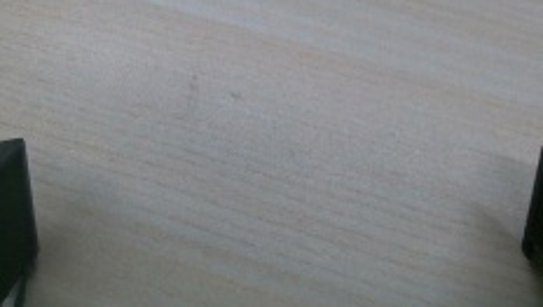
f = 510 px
measured depth of the surface at column 495, row 29: 125mm
measured depth of the surface at column 347, row 17: 123mm
measured depth of the surface at column 368, row 219: 105mm
